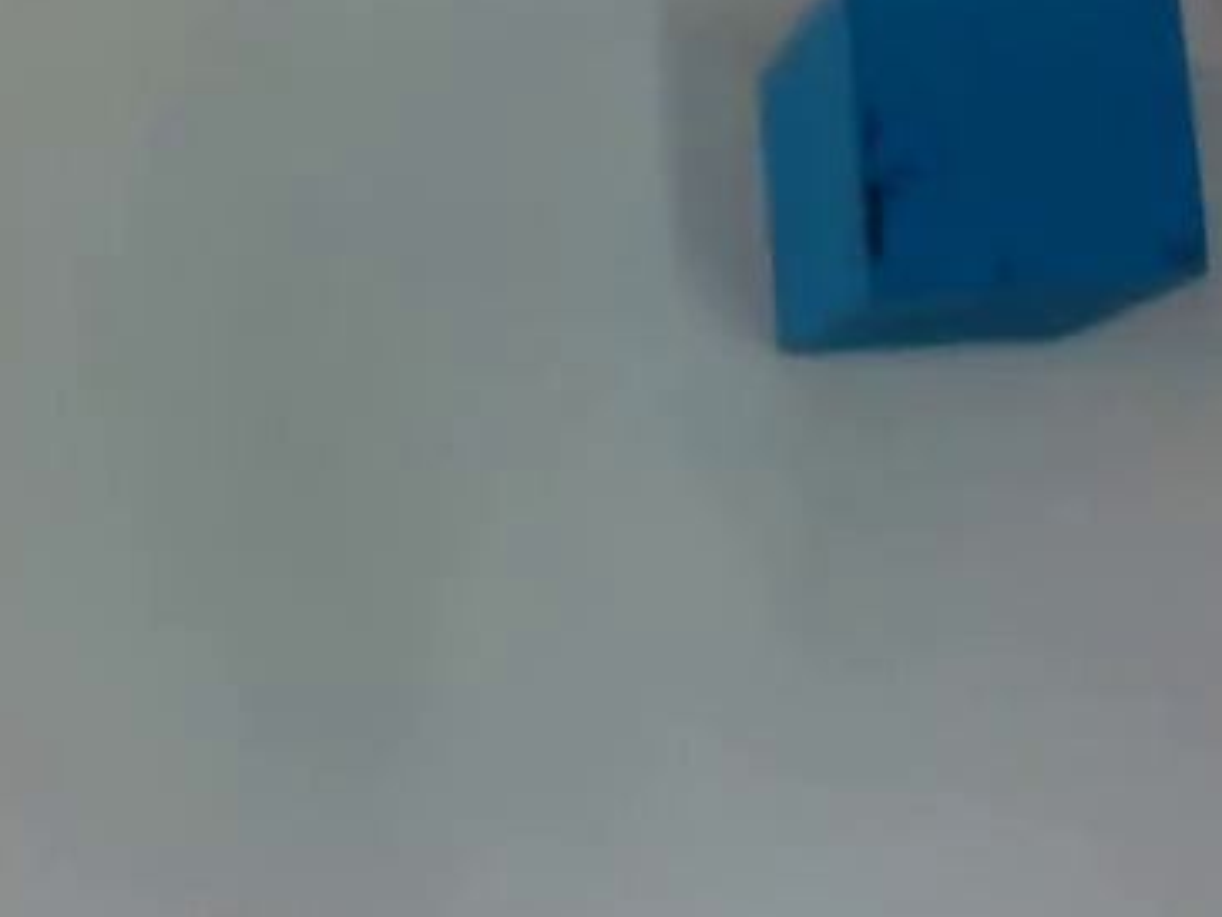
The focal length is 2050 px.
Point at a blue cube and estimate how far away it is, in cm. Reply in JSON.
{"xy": [985, 169], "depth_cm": 29.9}
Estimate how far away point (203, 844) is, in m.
0.33
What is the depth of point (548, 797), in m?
0.33
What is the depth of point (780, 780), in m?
0.33
